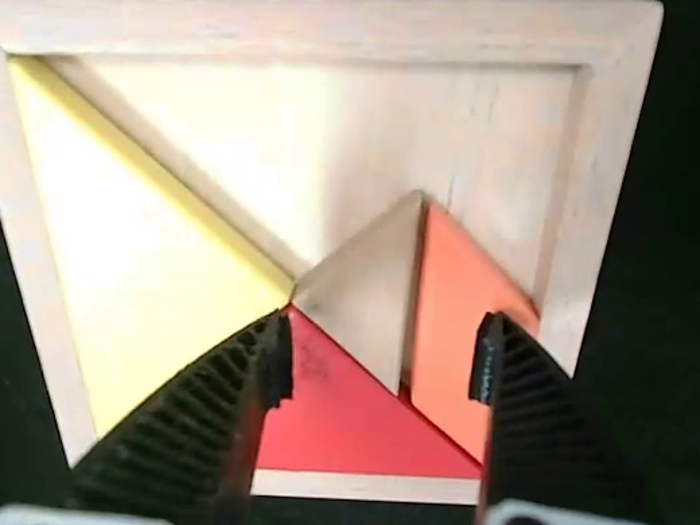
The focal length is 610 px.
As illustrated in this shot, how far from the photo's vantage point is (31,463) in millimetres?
167

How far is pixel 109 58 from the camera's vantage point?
11.5 cm

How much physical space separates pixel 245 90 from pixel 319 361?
6.4cm

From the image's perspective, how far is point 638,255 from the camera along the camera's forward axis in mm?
134

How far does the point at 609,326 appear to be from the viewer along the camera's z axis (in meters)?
0.144

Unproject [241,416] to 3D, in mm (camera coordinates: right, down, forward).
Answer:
(-18, 25, 99)

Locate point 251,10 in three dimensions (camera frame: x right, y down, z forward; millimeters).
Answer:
(-18, -45, 109)

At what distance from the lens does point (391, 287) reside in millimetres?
136

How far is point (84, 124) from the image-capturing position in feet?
0.394

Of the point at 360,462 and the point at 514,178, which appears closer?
the point at 514,178

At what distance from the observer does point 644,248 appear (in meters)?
0.134

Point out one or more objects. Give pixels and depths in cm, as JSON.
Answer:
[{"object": "yellow triangle", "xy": [135, 286], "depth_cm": 13.7}, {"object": "square wooden tray", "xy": [318, 23], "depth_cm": 10.9}, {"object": "red triangle", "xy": [350, 412], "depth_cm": 15.2}]

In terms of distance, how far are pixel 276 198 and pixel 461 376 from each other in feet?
0.201

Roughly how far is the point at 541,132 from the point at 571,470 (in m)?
0.064

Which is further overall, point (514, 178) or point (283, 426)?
point (283, 426)

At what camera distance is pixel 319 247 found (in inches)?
5.27

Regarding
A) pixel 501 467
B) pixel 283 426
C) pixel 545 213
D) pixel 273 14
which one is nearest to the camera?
pixel 501 467
